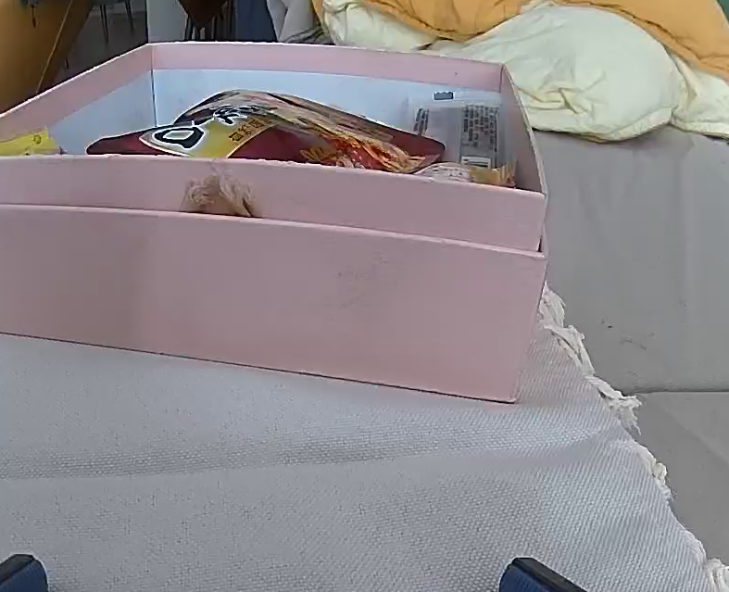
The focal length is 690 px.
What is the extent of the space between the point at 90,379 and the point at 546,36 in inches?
27.79

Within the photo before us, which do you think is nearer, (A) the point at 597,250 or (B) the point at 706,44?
(A) the point at 597,250

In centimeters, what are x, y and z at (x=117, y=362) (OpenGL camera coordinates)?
(-7.8, -2.0, -20.9)

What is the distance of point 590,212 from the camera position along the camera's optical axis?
1.849 ft

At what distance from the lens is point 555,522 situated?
166 mm

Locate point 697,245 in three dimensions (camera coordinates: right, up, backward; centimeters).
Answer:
(28.0, 5.0, -53.6)

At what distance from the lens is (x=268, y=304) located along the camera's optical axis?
20.0 centimetres

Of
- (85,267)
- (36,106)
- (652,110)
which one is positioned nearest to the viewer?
(85,267)

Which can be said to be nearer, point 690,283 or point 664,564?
point 664,564

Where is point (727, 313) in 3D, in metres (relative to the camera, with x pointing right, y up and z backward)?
(0.270, -0.004, -0.464)

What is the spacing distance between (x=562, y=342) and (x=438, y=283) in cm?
7.7

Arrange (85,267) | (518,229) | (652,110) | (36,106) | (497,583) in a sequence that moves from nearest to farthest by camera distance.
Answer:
(497,583) → (518,229) → (85,267) → (36,106) → (652,110)

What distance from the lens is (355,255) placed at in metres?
0.189

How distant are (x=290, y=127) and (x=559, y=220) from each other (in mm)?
350

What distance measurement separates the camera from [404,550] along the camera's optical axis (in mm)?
154

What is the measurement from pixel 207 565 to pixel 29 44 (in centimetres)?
150.5

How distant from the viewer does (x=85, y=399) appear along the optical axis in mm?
192

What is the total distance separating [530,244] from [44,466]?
0.470 feet

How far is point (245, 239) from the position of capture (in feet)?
0.628

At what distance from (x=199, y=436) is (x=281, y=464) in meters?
0.025

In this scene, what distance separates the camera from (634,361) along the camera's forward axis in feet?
1.351

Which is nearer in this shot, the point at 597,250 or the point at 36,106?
the point at 36,106

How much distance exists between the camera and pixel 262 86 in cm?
35.8
